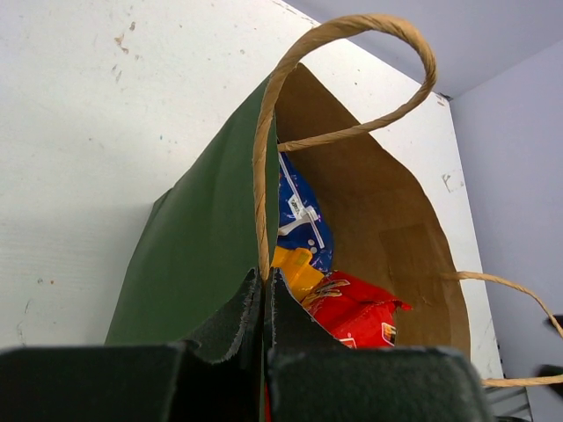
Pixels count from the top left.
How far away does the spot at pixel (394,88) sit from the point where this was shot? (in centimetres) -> The camera is 78.3 cm from the spot at pixel (394,88).
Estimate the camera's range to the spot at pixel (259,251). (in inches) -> It's roughly 5.4 in from the lens.
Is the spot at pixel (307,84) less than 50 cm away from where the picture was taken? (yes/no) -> yes
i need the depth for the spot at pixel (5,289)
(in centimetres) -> I'd say 29.2 cm.
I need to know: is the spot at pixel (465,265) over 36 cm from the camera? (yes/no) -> yes
